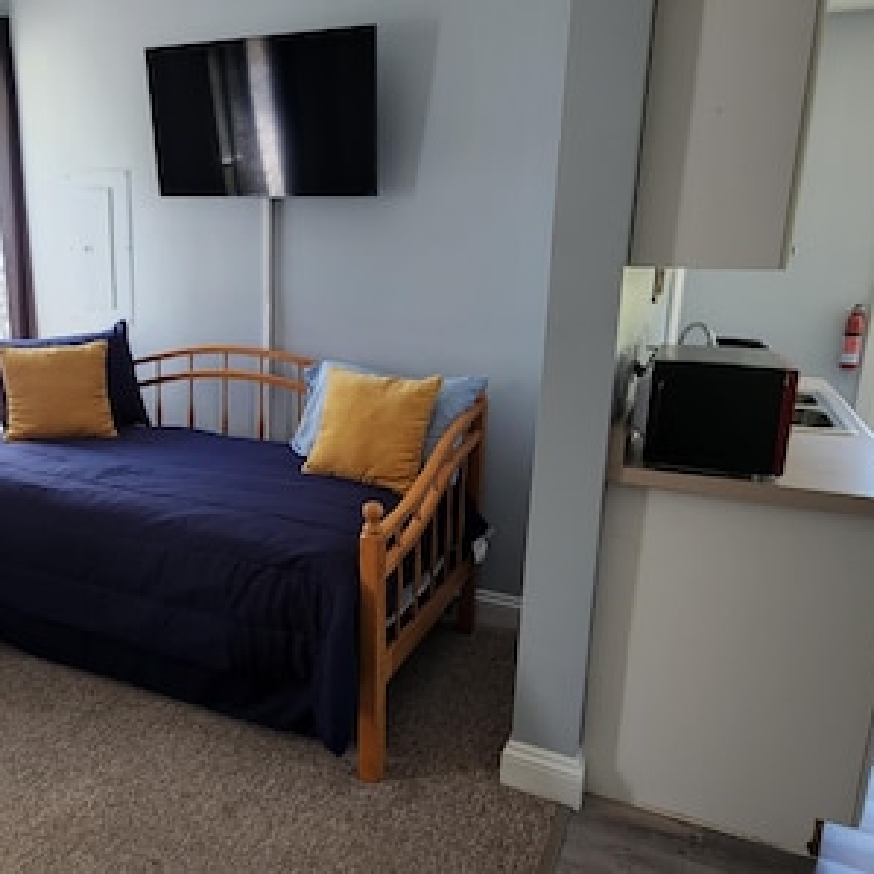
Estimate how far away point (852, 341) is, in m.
4.121
